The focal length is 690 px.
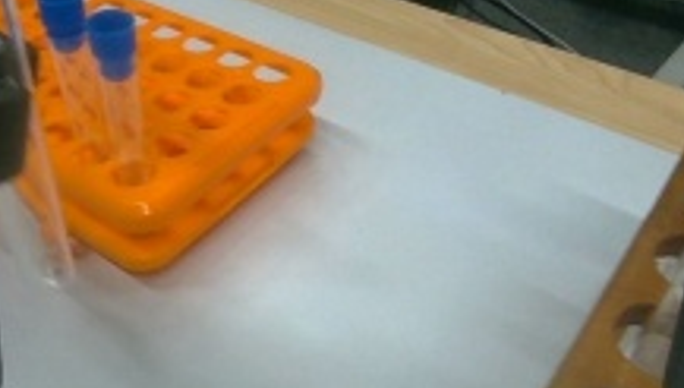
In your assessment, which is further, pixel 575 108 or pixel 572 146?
pixel 575 108

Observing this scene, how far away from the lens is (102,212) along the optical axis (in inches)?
10.19

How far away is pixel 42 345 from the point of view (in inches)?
10.08

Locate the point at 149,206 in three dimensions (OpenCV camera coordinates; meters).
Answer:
(-0.073, 0.005, 0.251)

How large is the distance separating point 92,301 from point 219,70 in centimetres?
12.0

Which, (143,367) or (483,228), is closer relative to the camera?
(143,367)

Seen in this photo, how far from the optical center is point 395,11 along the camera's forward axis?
508 mm

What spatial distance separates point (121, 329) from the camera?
26.4 centimetres

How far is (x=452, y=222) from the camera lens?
0.319m

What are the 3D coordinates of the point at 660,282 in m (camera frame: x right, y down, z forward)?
(0.080, 0.023, 0.183)

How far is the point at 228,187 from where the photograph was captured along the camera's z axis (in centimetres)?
29.8

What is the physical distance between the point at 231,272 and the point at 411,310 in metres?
0.077

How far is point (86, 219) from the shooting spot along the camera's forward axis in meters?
0.275

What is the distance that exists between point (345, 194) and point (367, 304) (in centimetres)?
6.7

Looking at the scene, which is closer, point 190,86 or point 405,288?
point 405,288

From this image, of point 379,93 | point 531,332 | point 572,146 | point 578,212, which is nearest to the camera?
point 531,332

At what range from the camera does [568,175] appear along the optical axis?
34.8 cm

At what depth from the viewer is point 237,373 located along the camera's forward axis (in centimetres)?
25.2

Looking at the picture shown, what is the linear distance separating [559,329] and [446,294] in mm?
45

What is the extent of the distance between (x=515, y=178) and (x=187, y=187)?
16.4cm

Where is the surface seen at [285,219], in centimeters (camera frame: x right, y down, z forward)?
(-2.7, 1.2, 31.5)

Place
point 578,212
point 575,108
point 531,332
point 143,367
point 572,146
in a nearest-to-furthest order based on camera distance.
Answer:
point 143,367
point 531,332
point 578,212
point 572,146
point 575,108

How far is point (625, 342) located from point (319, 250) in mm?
152
